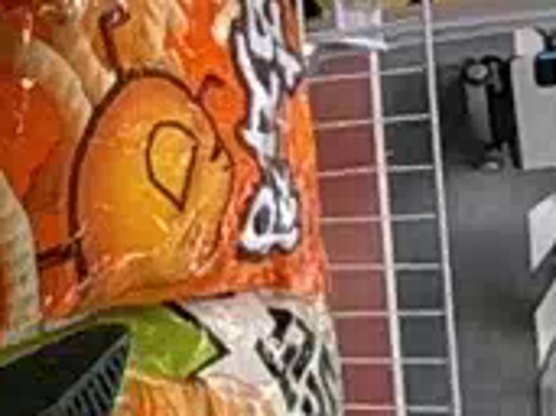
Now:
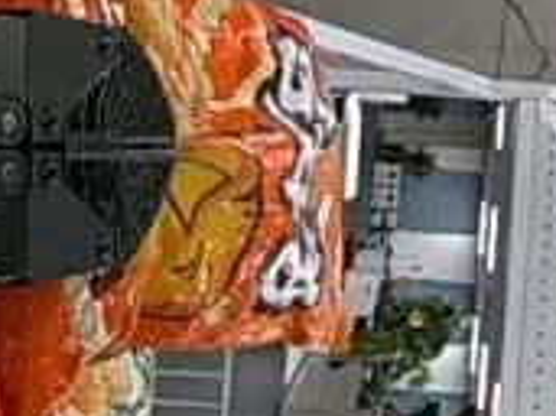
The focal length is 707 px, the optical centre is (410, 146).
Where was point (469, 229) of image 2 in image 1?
out of view
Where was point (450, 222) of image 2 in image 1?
out of view
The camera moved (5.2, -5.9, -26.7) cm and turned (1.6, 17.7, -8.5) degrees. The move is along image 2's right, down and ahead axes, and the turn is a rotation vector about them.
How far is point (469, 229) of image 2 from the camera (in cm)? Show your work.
Match in image 1: out of view, so can't triangulate
Depth ≈ 1301.7 cm
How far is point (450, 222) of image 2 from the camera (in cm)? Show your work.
Match in image 1: out of view, so can't triangulate
Depth ≈ 1302.9 cm
